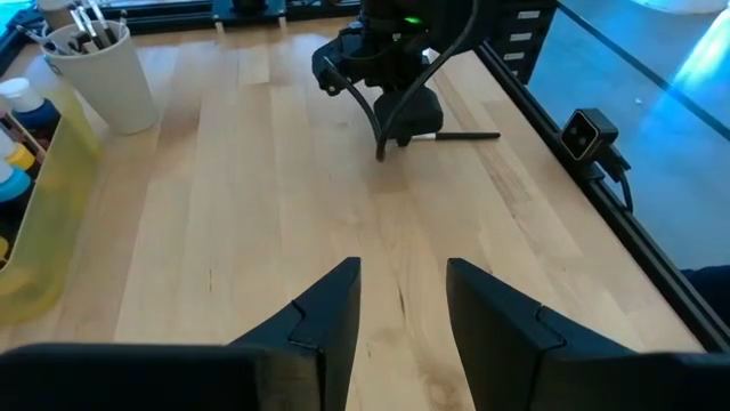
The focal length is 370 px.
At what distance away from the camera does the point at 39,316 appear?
0.308 m

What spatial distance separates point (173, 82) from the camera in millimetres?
534

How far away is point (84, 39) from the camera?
1.276 feet

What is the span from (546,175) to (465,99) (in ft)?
0.526

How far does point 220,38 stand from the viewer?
2.024 ft

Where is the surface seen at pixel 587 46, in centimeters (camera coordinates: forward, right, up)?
(245.5, 147.5, 109.3)

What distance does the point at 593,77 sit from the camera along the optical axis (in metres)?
2.210

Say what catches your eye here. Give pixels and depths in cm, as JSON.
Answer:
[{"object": "cup", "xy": [111, 78], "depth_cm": 39.9}]

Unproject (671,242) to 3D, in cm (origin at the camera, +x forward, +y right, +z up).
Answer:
(143.8, 119.3, -13.2)

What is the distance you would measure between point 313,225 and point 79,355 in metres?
0.339

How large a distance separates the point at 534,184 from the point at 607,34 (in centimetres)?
284.3

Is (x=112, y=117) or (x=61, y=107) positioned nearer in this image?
(x=61, y=107)

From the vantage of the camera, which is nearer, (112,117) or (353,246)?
(353,246)

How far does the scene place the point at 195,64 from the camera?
1.850ft

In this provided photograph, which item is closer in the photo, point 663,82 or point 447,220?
point 447,220

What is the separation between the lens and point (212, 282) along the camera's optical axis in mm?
332

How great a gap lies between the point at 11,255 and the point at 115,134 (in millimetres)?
234

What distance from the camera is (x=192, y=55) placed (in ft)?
1.906
